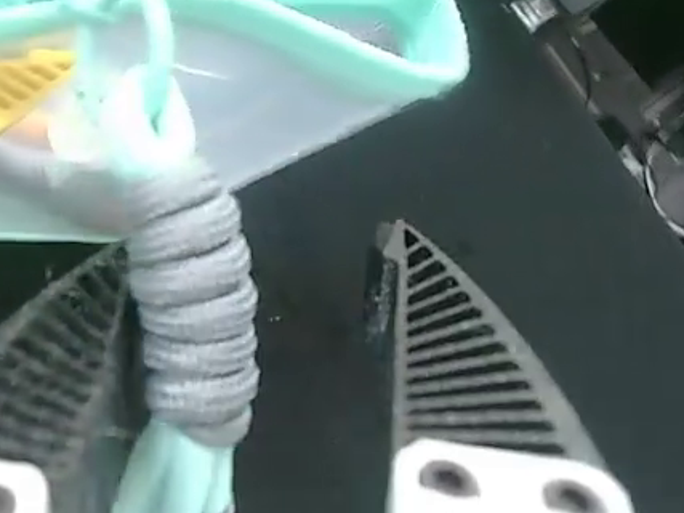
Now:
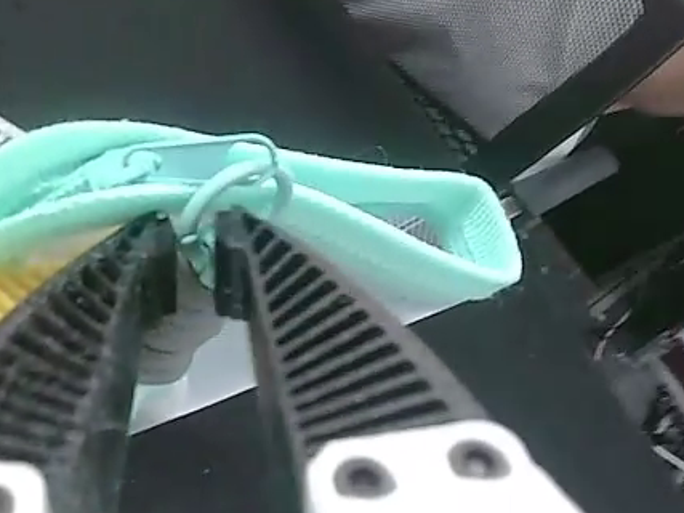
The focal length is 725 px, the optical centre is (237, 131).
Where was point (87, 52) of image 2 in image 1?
out of view
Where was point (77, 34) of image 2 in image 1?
out of view
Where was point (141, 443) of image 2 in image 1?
hidden
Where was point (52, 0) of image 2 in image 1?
out of view
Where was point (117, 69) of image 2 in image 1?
out of view
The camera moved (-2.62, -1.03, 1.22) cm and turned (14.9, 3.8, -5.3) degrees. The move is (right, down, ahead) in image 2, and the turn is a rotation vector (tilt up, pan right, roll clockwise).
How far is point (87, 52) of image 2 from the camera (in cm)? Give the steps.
In image 1: out of view, so can't triangulate
Estimated depth: about 43.3 cm
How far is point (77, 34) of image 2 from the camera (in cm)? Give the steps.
In image 1: out of view, so can't triangulate
Estimated depth: about 43.8 cm
